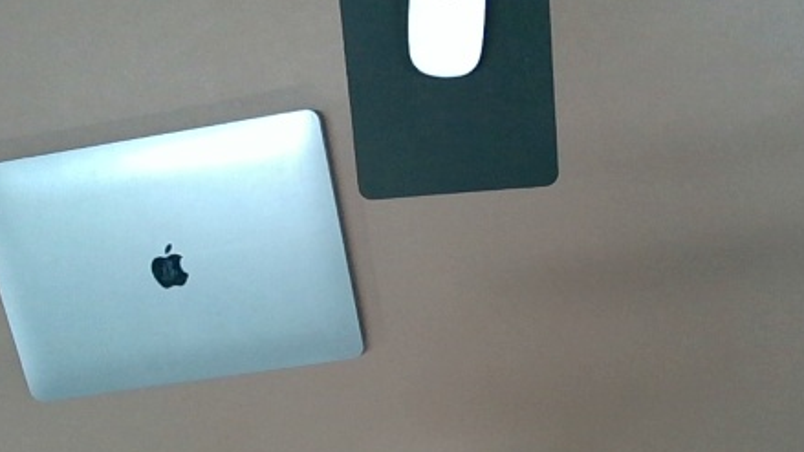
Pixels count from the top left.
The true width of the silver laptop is 211 millimeters.
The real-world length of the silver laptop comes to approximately 304 millimeters.
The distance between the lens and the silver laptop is 598 millimeters.
